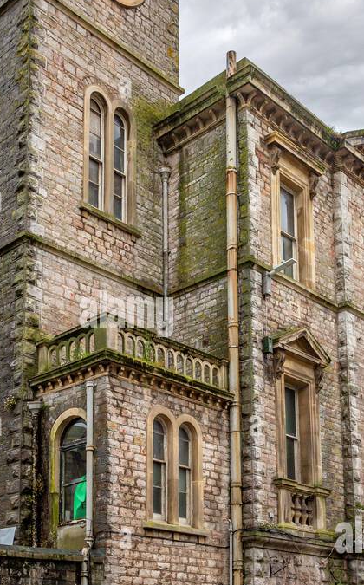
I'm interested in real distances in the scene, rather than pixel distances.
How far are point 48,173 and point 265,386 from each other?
20.8 ft

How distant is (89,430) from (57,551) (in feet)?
7.13

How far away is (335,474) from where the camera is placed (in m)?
23.0

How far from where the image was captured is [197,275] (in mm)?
22587

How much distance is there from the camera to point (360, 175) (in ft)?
85.6

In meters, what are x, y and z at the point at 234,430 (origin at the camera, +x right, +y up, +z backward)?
(1.06, -2.79, -20.33)

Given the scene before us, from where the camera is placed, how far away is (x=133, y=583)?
1728 centimetres

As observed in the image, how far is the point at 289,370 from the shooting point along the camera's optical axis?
72.0 feet

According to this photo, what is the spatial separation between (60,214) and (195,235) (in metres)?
3.45

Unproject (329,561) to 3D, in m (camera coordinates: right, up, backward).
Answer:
(3.21, -5.84, -21.81)

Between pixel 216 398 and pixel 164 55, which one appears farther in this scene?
pixel 164 55

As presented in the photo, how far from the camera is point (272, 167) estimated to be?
75.6 feet

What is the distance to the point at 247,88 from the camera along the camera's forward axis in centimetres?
2233

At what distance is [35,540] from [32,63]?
9881mm

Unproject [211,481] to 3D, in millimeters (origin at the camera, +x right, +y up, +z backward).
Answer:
(592, -3723, -19746)

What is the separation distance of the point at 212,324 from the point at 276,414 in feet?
7.76

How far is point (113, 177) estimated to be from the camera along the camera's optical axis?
23122 mm

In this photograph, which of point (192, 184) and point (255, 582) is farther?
point (192, 184)

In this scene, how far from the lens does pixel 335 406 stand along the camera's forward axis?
23487 millimetres

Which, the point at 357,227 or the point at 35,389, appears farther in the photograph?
the point at 357,227

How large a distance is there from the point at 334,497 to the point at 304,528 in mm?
1749
